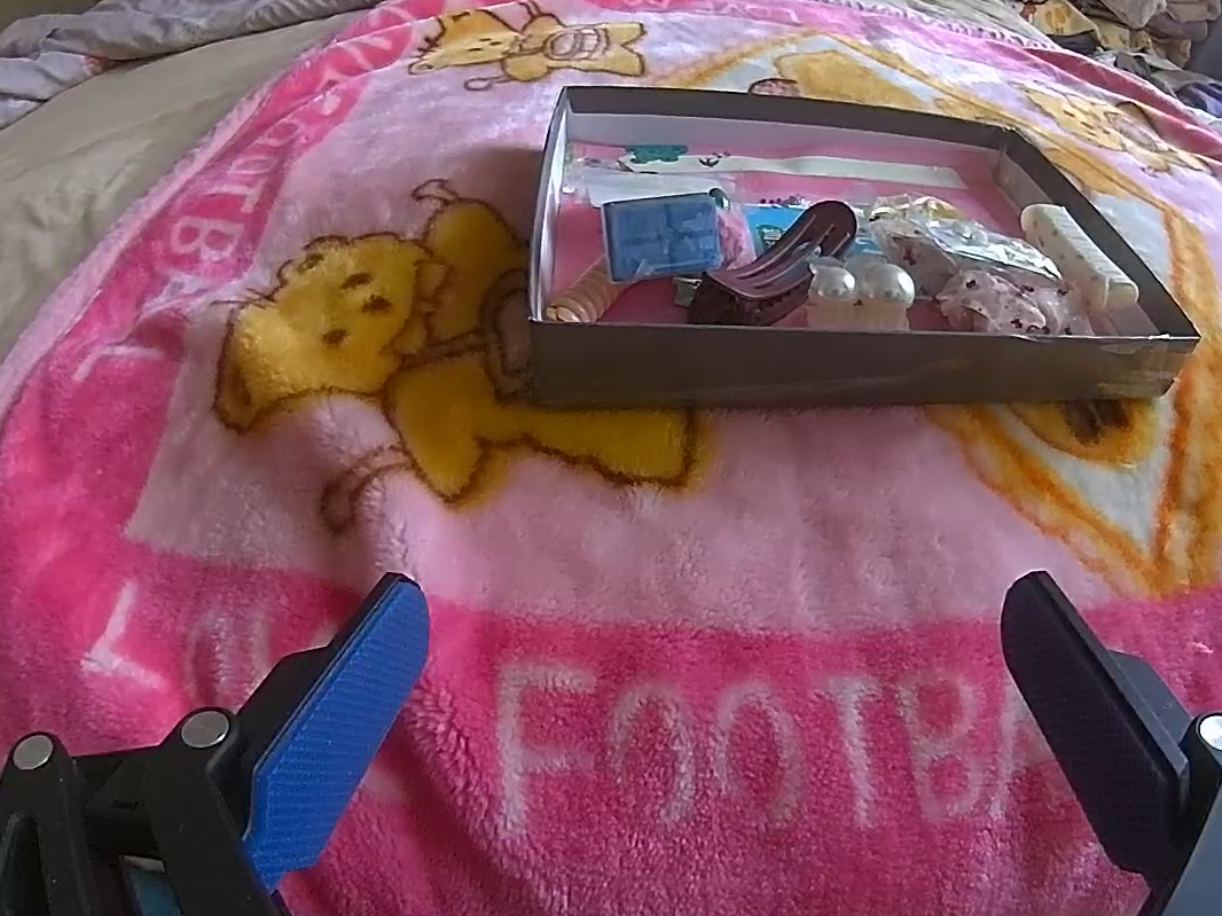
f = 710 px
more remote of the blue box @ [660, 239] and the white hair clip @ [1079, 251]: the white hair clip
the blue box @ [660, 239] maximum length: 4.6 centimeters
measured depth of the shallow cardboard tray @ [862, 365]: 25.7 centimeters
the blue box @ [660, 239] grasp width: 3.2 centimeters
